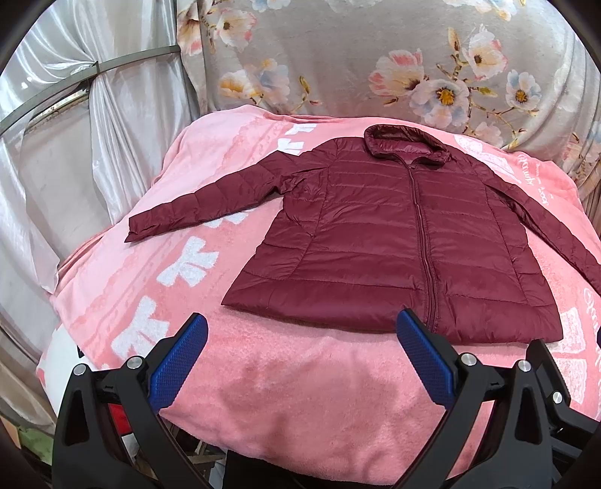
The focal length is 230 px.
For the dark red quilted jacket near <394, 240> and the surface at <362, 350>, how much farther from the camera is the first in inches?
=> 3.3 inches
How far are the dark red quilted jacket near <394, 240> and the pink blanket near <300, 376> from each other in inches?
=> 8.9 inches
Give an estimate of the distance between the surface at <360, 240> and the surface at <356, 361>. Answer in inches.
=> 6.7 inches
